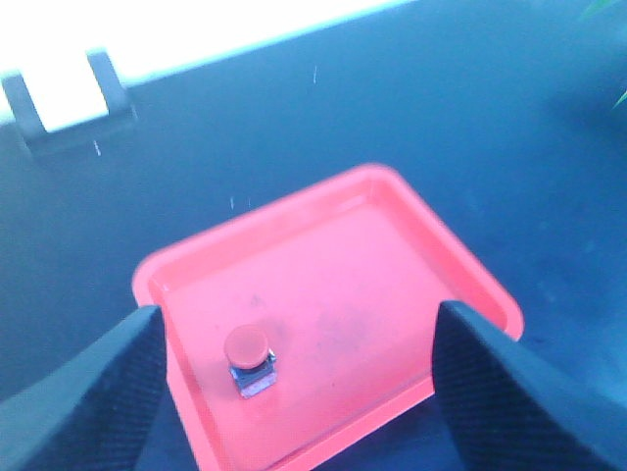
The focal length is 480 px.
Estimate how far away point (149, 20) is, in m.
0.722
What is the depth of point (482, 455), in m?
0.094
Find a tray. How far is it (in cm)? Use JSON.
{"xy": [343, 267], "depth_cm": 54.6}
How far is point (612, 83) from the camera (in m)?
0.764
